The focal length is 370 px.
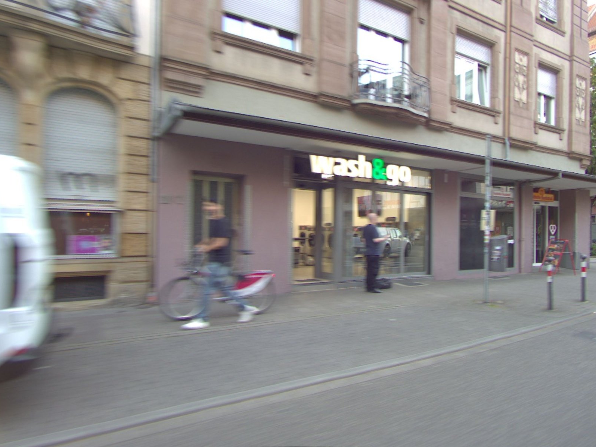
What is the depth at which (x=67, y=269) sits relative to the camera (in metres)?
5.94

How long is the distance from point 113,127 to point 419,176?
7767 millimetres

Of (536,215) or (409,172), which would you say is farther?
(536,215)

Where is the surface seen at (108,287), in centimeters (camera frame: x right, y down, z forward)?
(-324, 105, 626)

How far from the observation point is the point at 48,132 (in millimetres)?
6145

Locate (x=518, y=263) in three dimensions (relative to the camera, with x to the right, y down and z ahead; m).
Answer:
(7.23, 1.25, 11.99)

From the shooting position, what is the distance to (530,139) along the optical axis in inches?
492

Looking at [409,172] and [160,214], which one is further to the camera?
[409,172]

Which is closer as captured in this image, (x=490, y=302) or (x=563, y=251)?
(x=490, y=302)

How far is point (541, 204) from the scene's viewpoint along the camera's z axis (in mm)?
14085

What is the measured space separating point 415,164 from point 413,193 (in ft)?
3.70

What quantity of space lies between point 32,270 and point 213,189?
15.1 ft

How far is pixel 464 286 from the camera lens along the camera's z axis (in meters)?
8.69

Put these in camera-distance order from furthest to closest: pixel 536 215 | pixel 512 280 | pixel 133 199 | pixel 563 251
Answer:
pixel 536 215 → pixel 563 251 → pixel 512 280 → pixel 133 199

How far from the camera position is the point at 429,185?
10067 mm

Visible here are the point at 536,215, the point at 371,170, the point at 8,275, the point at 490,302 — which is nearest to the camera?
the point at 8,275

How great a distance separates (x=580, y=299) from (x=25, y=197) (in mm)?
9346

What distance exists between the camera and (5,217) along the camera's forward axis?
8.64 ft

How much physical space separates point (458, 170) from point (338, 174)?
426cm

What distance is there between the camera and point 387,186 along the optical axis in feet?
30.7

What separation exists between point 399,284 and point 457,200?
11.3 ft

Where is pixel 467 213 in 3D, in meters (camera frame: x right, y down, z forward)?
(5.03, -0.29, 10.84)

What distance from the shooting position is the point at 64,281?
19.9ft
